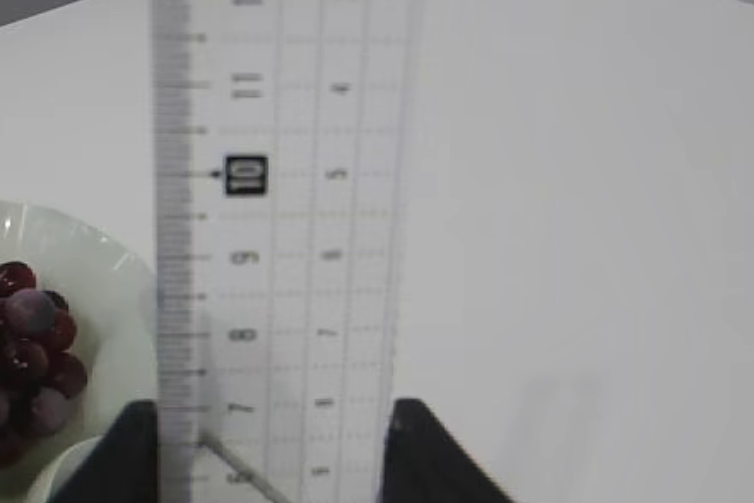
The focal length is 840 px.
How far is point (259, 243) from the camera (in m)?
0.100
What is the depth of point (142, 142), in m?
0.540
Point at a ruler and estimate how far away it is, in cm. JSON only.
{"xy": [282, 33], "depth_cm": 9.3}
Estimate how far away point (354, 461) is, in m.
0.110
